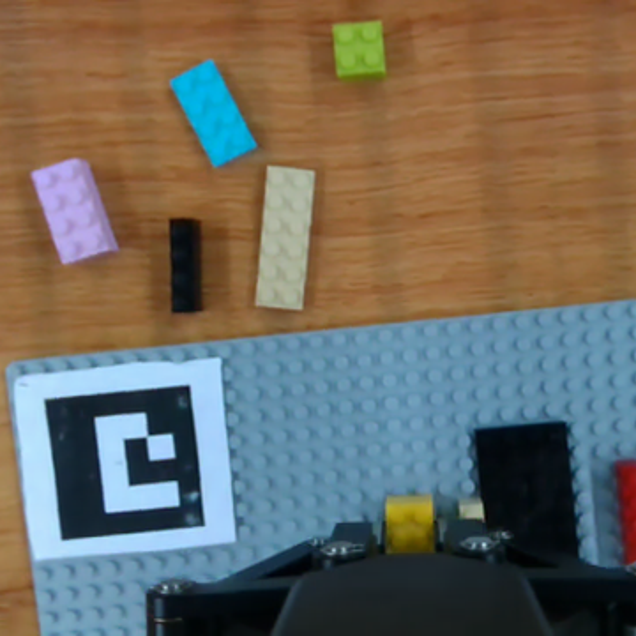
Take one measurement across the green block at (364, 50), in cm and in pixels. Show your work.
True span ≈ 1.6 cm
Edge pixels: (334, 53), (383, 49)
Apparent span = √((383 - 334)² + (53 - 49)²) = 49 px
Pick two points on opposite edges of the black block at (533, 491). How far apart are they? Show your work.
True span ≈ 3.1 cm
Edge pixels: (481, 496), (571, 488)
Apparent span = √((571 - 481)² + (496 - 488)²) = 90 px
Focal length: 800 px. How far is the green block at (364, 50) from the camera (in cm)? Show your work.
Distance = focal length × true span / apparent span = 800 × 1.6 / 49 = 26.1 cm
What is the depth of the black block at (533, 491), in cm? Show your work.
Distance = focal length × true span / apparent span = 800 × 3.1 / 90 = 27.6 cm
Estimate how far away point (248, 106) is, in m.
0.275
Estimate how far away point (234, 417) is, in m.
0.281
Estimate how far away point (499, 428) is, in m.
0.277
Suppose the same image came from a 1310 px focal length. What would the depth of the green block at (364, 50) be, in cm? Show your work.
Distance = focal length × true span / apparent span = 1310 × 1.6 / 49 = 42.8 cm
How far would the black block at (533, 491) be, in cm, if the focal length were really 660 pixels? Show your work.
Distance = focal length × true span / apparent span = 660 × 3.1 / 90 = 22.7 cm
